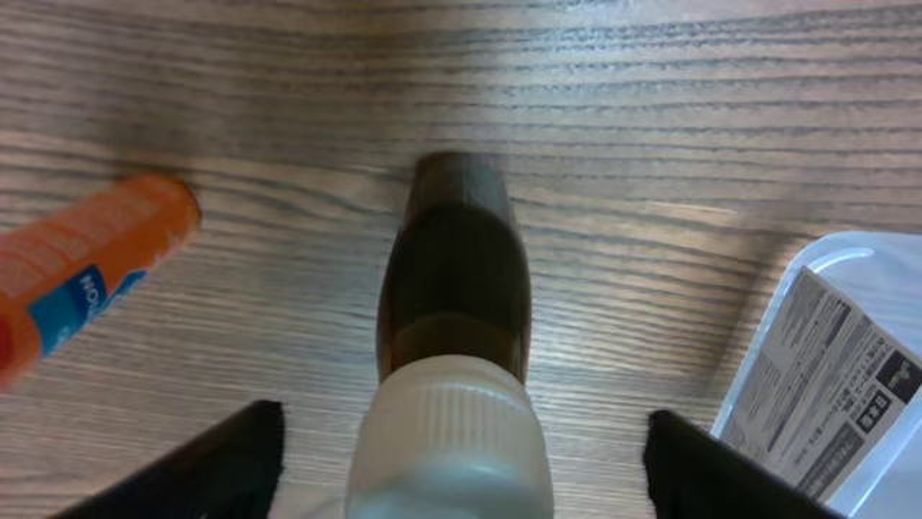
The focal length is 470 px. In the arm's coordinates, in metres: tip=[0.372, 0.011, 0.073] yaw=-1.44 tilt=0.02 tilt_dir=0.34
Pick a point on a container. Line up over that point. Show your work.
Container: pixel (869, 261)
Going straight down, the gripper lands at: (463, 259)
Gap right in the image ≈ 0.148 m
Gap up in the image ≈ 0.001 m
Image right, in the arm's axes = (cos(yaw), sin(yaw)) = (cos(-1.44), sin(-1.44)) = (0.130, -0.991)
Image up, in the arm's axes = (-sin(yaw), cos(yaw)) = (0.991, 0.130)
Move = gap right · image right + gap up · image up = 0.148 · (0.130, -0.991) + 0.001 · (0.991, 0.130) = (0.020, -0.147) m
New position = tip + move = (0.372, 0.011) + (0.020, -0.147) = (0.392, -0.136) m
Distance to move = √(0.020² + (-0.147)²) = 0.148 m
Already lined up (within 0.02 m)? 0.148 ≥ 0.02, so no
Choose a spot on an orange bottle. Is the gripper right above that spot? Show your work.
Orange bottle: pixel (75, 258)
Going straight down, the gripper lands at: (463, 259)
Gap right in the image ≈ -0.095 m
Gap up in the image ≈ 0.023 m
Image right, in the arm's axes = (cos(yaw), sin(yaw)) = (cos(-1.44), sin(-1.44)) = (0.130, -0.991)
Image up, in the arm's axes = (-sin(yaw), cos(yaw)) = (0.991, 0.130)
Move = gap right · image right + gap up · image up = -0.095 · (0.130, -0.991) + 0.023 · (0.991, 0.130) = (0.010, 0.097) m
New position = tip + move = (0.372, 0.011) + (0.010, 0.097) = (0.382, 0.108) m
Distance to move = √(0.010² + 0.097²) = 0.098 m
Lined up (within 0.02 m)? 0.098 ≥ 0.02, so no
